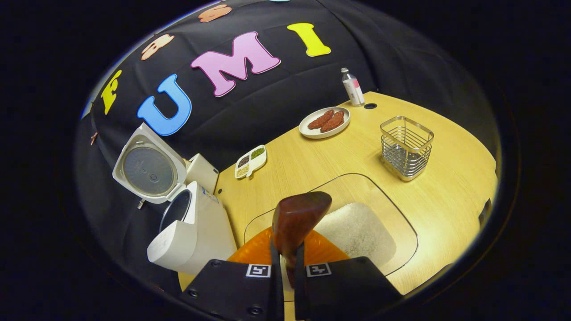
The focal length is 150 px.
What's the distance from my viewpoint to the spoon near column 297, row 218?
8.0cm
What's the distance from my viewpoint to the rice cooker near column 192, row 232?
17.7cm
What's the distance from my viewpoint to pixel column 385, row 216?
19.7cm
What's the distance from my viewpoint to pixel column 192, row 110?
53.6cm
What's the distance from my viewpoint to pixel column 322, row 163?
39.0cm
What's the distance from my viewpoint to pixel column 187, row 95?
48.3cm
